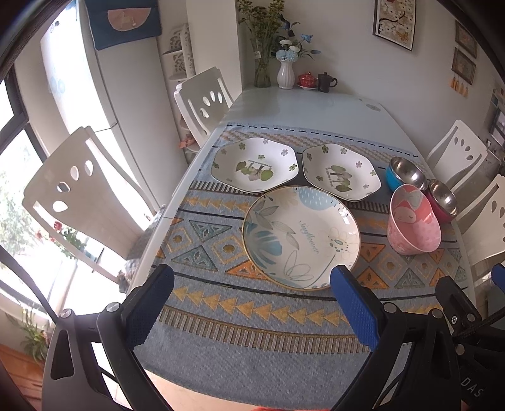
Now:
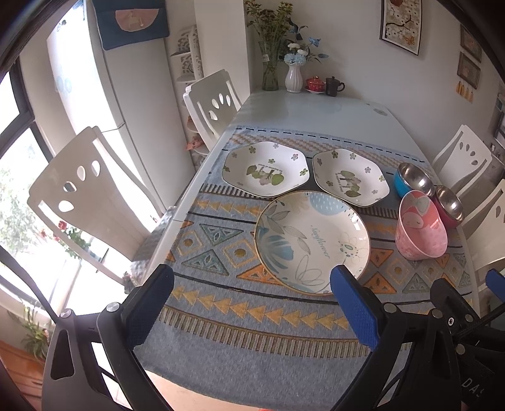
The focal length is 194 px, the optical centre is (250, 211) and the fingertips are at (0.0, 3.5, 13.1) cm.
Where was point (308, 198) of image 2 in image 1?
[297, 193]
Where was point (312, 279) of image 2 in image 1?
[301, 274]
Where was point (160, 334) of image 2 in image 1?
[152, 331]
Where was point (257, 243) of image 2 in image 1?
[245, 239]
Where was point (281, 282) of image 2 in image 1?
[269, 278]
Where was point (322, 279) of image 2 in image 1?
[311, 274]
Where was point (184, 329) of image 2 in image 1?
[174, 325]
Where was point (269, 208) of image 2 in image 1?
[257, 204]
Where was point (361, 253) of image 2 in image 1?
[351, 247]
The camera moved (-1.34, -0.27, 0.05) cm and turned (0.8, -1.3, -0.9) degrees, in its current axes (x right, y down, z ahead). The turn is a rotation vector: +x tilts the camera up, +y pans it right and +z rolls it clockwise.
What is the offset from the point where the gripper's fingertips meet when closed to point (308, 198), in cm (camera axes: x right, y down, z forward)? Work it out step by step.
Match in image 1: (297, 193)
Lens distortion: small
Without the rotation = (297, 193) rotated by (-0.8, 1.3, 0.9) degrees = (302, 196)
Parallax in x = 302 - 308 = -6 px, too small to triangulate
Depth ≈ 36.6 cm
Right of the camera ≈ 11.2 cm
Down from the camera ≈ -2.4 cm
From the fingertips = (right, down, depth) - fingertips = (11.2, -2.4, 36.6) - (0.0, 3.5, 13.1) = (11.2, -5.9, 23.5) cm
Would closing now pinch that exact spot? no
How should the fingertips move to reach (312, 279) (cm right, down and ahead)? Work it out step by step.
Match in image 1: (301, 274)
Lens distortion: small
Without the rotation = (301, 274) rotated by (-0.8, 1.3, 0.9) degrees = (305, 278)
Parallax in x = 305 - 312 = -7 px, too small to triangulate
Depth ≈ 27.9 cm
Right of the camera ≈ 9.7 cm
Down from the camera ≈ 10.6 cm
From the fingertips = (right, down, depth) - fingertips = (9.7, 10.6, 27.9) - (0.0, 3.5, 13.1) = (9.7, 7.1, 14.8) cm
Would closing now pinch that exact spot? no
